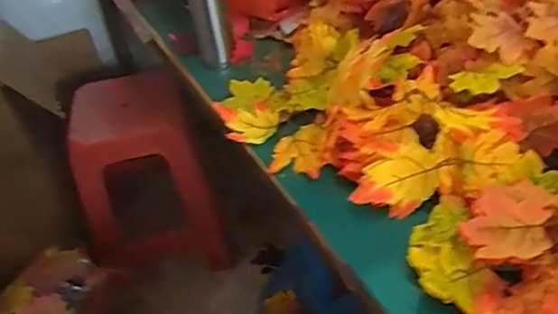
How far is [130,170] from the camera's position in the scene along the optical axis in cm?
174.7

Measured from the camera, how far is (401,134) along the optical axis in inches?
27.17

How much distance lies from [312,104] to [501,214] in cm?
34.0

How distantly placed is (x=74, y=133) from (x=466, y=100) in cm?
88.8

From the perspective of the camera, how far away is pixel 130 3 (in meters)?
1.294

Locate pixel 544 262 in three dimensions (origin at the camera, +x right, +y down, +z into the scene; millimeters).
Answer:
(254, 101, 545)

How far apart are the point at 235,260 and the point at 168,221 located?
21.9 cm

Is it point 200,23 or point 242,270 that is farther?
point 242,270

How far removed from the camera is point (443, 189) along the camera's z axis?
66.0 centimetres

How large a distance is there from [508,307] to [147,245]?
123.8cm

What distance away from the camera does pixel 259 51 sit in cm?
101.9

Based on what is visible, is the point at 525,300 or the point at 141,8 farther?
the point at 141,8

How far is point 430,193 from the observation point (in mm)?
670

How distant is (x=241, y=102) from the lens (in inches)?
34.40

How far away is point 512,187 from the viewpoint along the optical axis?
0.632m

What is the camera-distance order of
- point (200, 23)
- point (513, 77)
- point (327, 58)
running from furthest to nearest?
point (200, 23) → point (327, 58) → point (513, 77)

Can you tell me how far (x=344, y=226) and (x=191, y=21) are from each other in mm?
710

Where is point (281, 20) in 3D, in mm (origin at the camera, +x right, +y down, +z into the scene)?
(4, -255, 1061)

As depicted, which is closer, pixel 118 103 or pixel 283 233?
pixel 118 103

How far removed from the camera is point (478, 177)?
0.659 m

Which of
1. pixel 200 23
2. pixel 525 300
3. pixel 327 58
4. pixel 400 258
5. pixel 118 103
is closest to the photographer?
pixel 525 300

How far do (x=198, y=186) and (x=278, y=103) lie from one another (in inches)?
26.96

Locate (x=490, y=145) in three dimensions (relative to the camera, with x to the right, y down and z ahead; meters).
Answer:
(0.249, -0.013, 0.670)
